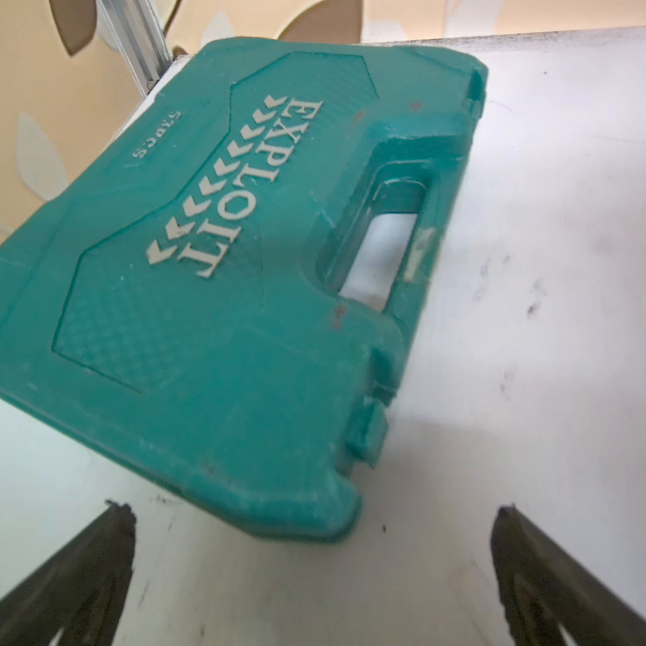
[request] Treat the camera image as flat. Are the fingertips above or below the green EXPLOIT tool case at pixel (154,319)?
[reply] below
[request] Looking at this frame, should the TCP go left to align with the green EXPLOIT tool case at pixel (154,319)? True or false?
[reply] true
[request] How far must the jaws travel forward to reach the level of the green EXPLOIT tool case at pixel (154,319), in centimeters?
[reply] 5.8 centimeters
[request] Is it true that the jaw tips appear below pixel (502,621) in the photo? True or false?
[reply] false
